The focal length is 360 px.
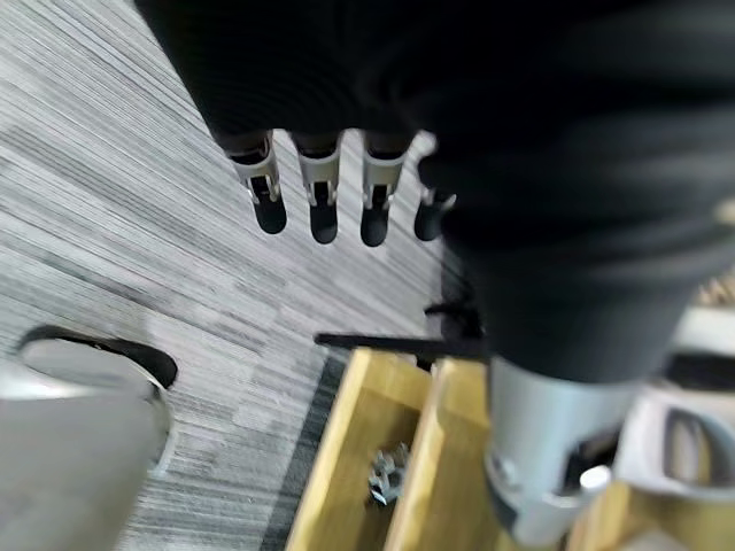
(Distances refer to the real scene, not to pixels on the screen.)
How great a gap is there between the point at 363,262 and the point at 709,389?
0.584 m

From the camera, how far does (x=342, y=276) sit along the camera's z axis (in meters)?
0.726

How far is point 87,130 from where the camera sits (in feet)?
1.570

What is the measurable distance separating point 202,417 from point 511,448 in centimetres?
58.7

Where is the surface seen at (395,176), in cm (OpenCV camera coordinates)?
(0.8, -4.9, 14.5)

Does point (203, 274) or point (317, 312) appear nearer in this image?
point (203, 274)

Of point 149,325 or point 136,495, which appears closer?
point 136,495

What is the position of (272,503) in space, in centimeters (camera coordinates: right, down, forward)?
(-17.7, 35.5, 62.1)

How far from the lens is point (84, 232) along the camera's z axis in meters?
0.474

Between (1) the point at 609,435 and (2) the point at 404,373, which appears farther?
(2) the point at 404,373

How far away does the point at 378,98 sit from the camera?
0.066m

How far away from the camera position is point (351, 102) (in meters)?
0.077

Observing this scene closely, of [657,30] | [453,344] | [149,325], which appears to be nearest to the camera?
[657,30]

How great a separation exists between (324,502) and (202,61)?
623mm

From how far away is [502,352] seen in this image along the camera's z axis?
2.47 inches

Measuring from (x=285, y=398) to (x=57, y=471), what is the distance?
1.571ft

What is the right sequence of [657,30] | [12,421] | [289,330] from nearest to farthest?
[657,30] → [12,421] → [289,330]

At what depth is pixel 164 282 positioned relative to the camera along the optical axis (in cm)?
52.9

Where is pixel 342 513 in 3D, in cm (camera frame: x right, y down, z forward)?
(-5.3, 34.8, 58.1)

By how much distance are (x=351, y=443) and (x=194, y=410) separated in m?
0.253

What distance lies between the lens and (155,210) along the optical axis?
1.721 feet

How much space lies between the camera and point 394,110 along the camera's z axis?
7.2cm

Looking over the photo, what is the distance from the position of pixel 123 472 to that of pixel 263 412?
41.1cm
